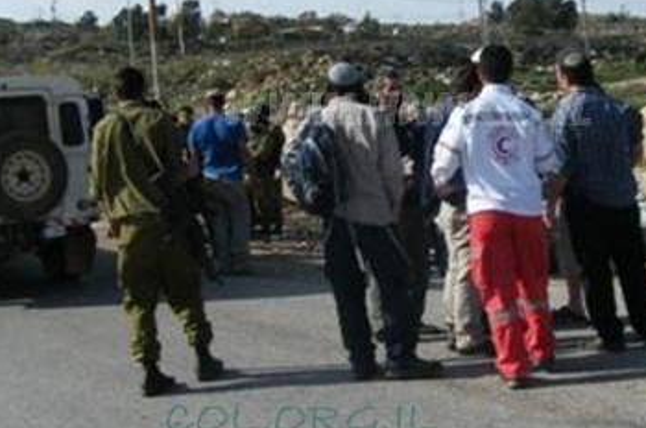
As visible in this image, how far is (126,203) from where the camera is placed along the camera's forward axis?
25.1 feet

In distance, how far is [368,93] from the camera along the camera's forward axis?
785 centimetres

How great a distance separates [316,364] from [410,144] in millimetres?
1771

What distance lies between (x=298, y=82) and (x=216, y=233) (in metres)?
29.9

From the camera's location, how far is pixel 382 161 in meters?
7.27

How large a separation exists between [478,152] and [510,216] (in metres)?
0.40

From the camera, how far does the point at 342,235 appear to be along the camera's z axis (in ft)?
24.2

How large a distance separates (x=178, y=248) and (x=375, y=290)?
50.0 inches

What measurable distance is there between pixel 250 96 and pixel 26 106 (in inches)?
1164

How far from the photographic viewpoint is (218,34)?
7246 cm

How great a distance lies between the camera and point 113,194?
25.3 ft

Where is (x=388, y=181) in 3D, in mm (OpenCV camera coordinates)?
(375, -185, 7270)

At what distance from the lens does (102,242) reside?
689 inches

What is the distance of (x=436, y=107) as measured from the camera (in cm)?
911

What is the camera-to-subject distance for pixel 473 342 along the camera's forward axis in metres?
8.04

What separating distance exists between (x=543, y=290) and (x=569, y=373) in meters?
0.54

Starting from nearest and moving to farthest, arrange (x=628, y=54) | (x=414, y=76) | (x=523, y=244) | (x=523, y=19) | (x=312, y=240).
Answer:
(x=523, y=244), (x=312, y=240), (x=414, y=76), (x=628, y=54), (x=523, y=19)

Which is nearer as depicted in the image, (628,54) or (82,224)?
(82,224)

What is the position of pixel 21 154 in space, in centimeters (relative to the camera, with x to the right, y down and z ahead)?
(-287, -58, 1229)

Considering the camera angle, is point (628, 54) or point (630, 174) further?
point (628, 54)

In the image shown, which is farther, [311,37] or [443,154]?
[311,37]

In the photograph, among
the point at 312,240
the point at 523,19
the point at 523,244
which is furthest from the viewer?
the point at 523,19

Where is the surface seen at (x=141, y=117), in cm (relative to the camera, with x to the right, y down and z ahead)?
(-110, -59, 778)
